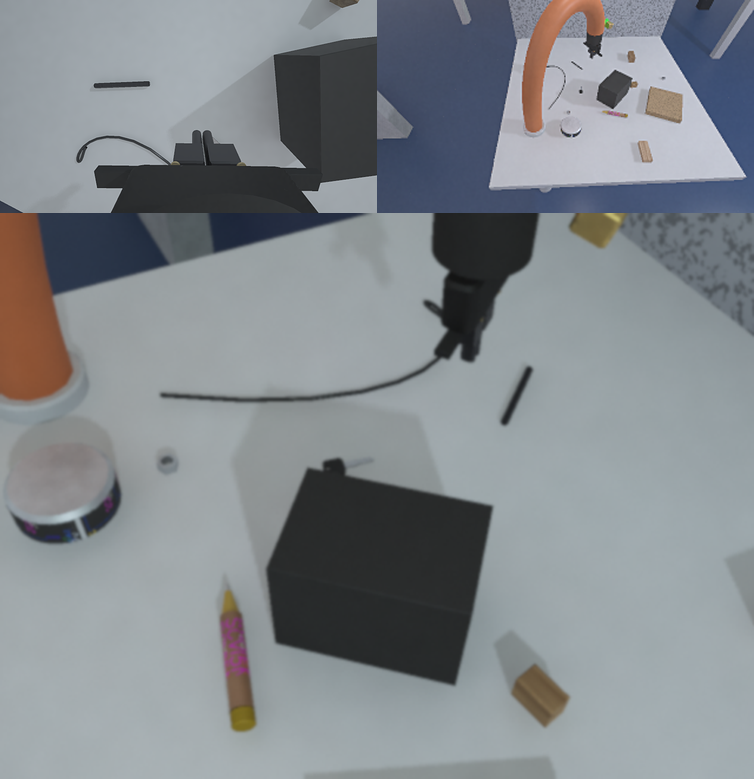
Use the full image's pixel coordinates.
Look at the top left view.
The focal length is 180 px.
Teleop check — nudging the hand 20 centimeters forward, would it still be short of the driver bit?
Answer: no
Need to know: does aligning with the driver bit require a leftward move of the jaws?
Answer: yes
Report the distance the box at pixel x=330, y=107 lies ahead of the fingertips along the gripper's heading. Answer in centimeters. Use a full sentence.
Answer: Looking down the gripper's axis, the fingertips are behind the box at pixel x=330, y=107 by 2.8 centimeters.
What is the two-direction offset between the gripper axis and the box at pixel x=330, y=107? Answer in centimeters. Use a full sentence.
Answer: The gripper is lined up with the box at pixel x=330, y=107 once it moves 12.0 centimeters right and 1.6 centimeters up.
